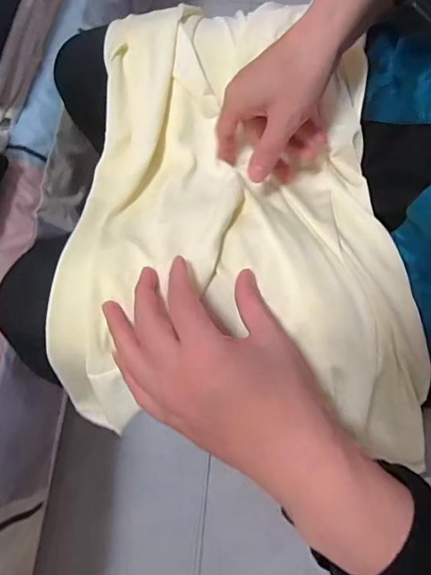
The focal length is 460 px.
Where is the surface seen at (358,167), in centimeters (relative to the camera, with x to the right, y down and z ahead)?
(11.7, -10.3, 36.7)

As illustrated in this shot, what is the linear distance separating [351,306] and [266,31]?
25.7 centimetres

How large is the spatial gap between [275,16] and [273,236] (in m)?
0.22

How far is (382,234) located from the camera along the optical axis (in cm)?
35.2

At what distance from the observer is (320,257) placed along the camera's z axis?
0.35 meters

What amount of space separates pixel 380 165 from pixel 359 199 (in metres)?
0.03

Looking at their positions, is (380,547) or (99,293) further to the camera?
(99,293)

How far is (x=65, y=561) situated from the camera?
2.670 feet

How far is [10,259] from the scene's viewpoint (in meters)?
0.53

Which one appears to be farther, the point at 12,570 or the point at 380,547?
the point at 12,570

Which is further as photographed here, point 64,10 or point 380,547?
point 64,10

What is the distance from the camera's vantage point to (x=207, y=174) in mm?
394

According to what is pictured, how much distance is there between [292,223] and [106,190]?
16.4 cm

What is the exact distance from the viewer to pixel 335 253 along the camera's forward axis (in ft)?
1.15

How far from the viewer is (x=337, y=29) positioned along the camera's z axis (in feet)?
0.94

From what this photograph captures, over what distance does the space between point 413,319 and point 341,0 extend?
0.750ft

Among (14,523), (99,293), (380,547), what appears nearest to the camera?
(380,547)

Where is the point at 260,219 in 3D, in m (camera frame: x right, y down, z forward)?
(0.037, -0.061, 0.372)

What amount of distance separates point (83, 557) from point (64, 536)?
0.183ft

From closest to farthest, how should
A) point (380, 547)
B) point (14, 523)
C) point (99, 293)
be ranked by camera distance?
point (380, 547), point (99, 293), point (14, 523)

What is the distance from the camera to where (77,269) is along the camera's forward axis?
34.6cm

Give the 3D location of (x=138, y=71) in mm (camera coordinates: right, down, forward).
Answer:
(-73, -209, 397)

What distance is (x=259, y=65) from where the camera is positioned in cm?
32.7
